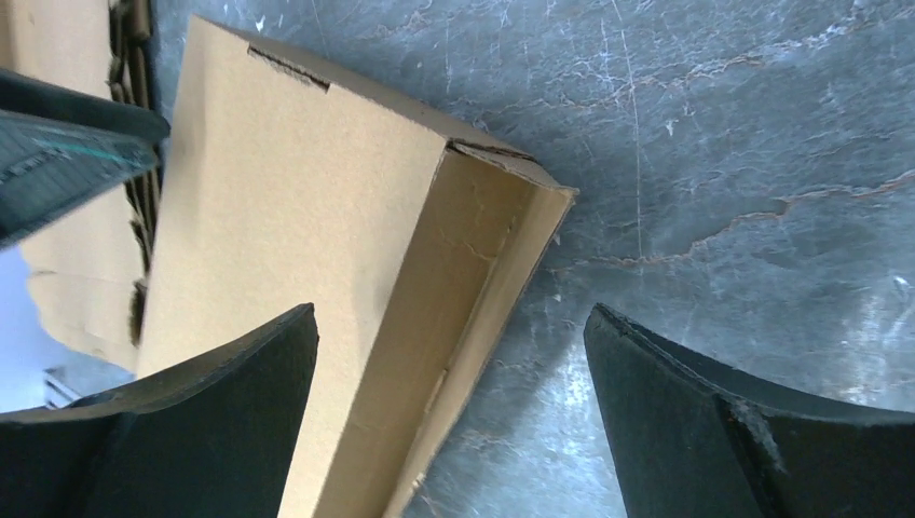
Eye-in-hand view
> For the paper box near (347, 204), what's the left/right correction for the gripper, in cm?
left by 3.8 cm
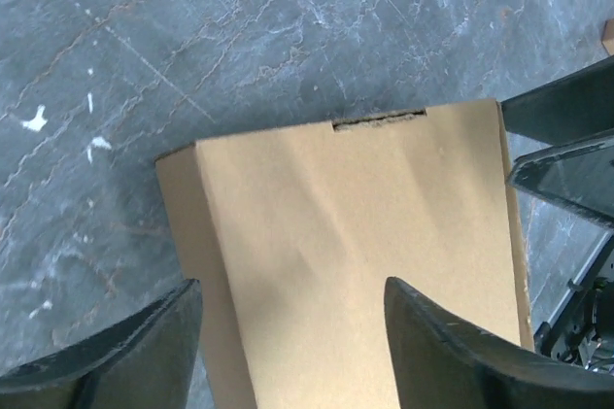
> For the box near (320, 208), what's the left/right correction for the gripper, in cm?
right by 1.2 cm
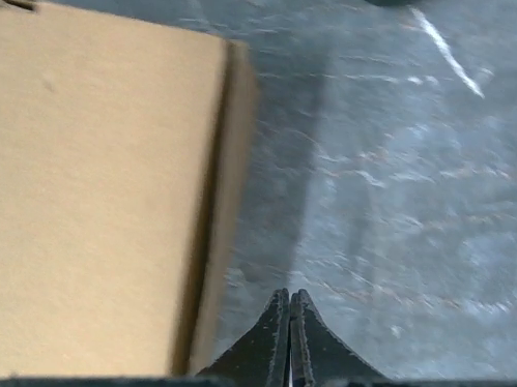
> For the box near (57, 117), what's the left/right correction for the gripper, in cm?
left by 7.4 cm
